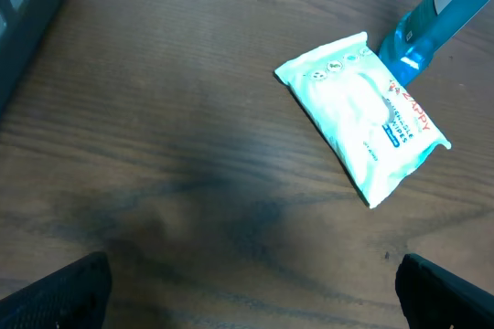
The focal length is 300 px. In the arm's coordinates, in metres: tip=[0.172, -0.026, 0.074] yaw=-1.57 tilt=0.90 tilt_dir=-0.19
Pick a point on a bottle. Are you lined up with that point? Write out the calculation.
Bottle: at (427, 26)
Spot straight below the gripper: (215, 283)
Gap right in the image ≈ 0.142 m
Gap up in the image ≈ 0.178 m
Image right, in the arm's axes = (cos(yaw), sin(yaw)) = (cos(-1.57), sin(-1.57)) = (0.001, -1.000)
Image up, in the arm's axes = (-sin(yaw), cos(yaw)) = (1.000, 0.001)
Move = gap right × image right + gap up × image up = 0.142 × (0.001, -1.000) + 0.178 × (1.000, 0.001) = (0.178, -0.142) m
Goal = tip + move = (0.172, -0.026) + (0.178, -0.142) = (0.350, -0.168) m
Length of the move = √(0.178² + (-0.142)²) = 0.228 m
Lined up (within 0.02 m)? 0.228 ≥ 0.02, so no
